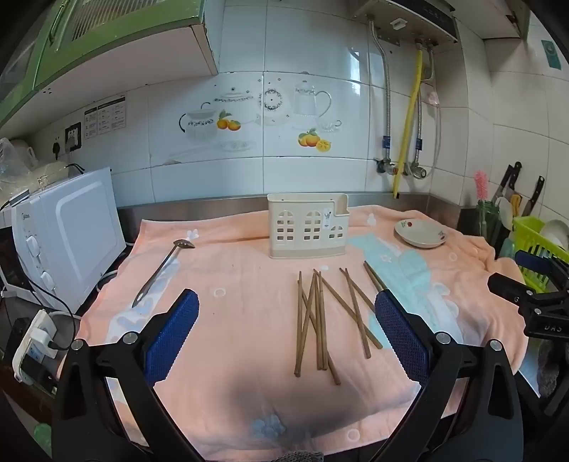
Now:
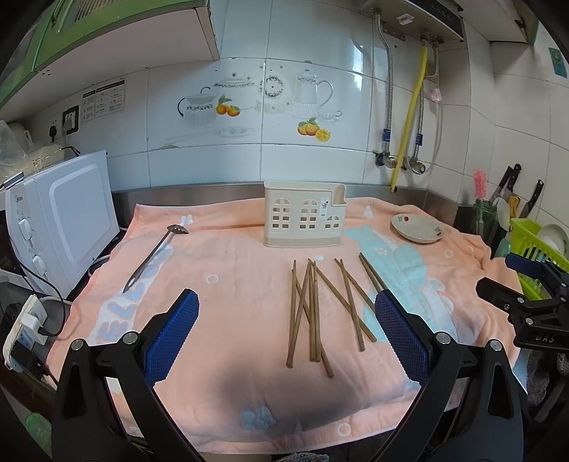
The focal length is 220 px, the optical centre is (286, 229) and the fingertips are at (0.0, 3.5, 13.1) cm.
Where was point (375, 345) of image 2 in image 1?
[381, 352]
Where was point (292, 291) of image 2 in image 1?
[298, 303]
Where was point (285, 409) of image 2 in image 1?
[294, 417]
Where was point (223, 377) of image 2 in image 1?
[233, 390]
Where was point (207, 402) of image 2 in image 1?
[218, 413]
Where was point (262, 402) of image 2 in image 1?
[271, 411]
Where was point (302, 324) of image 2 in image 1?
[309, 335]
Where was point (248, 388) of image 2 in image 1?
[257, 399]
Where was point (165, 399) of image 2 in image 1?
[175, 412]
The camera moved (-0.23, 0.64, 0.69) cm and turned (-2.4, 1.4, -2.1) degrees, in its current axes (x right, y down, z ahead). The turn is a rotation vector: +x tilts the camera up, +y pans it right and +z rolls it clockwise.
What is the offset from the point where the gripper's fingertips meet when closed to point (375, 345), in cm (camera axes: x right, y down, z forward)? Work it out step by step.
Match in image 1: (381, 352)
Lens distortion: too large to triangulate
Depth ~ 27.2 cm
Right of the camera ~ 13.0 cm
Down from the camera ~ 17.0 cm
Offset = (right, down, depth) - fingertips = (13.0, 17.0, 27.2) - (0.0, 3.5, 13.1) = (13.0, 13.5, 14.1) cm
Would the fingertips close on that exact spot? no
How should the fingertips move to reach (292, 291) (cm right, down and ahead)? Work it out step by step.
Match in image 1: (298, 303)
Lens distortion: small
Without the rotation = (298, 303) rotated by (2.4, -1.4, 2.1) degrees = (290, 293)
Parallax in x = 290 - 292 = -2 px, too small to triangulate
Depth ~ 37.4 cm
Right of the camera ~ 1.0 cm
Down from the camera ~ 10.9 cm
Offset = (right, down, depth) - fingertips = (1.0, 10.9, 37.4) - (0.0, 3.5, 13.1) = (1.0, 7.4, 24.3) cm
Would the fingertips close on that exact spot? no
